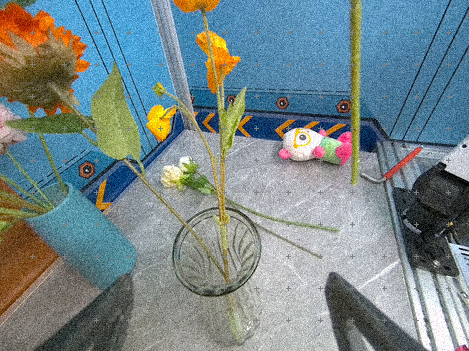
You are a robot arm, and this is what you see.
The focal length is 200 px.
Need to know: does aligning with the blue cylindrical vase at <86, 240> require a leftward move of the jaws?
Yes

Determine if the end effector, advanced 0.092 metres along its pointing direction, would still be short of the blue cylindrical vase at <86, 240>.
Yes

